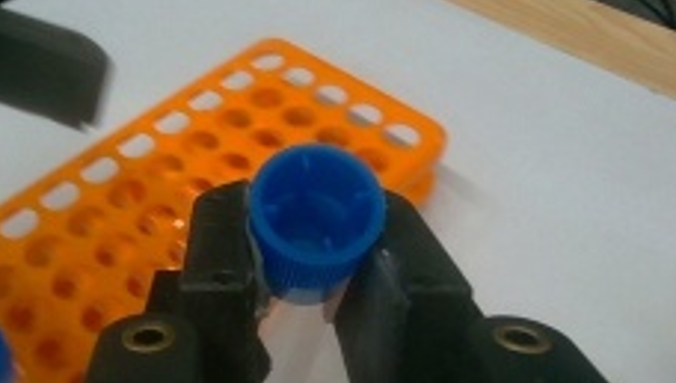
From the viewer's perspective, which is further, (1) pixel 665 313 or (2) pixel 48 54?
(1) pixel 665 313

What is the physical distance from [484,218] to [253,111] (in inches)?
5.10

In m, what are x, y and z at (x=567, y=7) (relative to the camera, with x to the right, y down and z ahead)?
(0.165, -0.135, 0.507)

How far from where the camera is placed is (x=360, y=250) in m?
0.084

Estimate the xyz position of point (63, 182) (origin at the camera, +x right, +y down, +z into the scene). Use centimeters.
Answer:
(-12.8, -0.4, 28.6)

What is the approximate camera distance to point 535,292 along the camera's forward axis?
31.6 centimetres

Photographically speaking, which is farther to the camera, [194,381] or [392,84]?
[392,84]

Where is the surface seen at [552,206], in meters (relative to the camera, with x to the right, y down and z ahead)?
(0.107, 0.008, 0.351)

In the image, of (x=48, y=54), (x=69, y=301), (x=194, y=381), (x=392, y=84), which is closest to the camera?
(x=194, y=381)

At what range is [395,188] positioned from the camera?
0.984 feet

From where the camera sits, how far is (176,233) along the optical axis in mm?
270

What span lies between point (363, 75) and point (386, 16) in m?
0.069

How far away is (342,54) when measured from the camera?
43.3 cm

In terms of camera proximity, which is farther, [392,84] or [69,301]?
[392,84]

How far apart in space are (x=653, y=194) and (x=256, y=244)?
323 mm

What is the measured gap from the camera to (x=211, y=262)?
3.07 inches

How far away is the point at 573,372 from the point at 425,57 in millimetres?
379

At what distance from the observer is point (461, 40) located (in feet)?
1.461

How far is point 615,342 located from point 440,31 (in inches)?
9.29

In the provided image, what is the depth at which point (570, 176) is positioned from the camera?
36.6cm

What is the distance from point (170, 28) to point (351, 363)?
1.326 ft

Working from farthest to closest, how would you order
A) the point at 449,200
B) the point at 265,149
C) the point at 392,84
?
the point at 392,84
the point at 449,200
the point at 265,149

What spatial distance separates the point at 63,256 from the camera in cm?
25.8
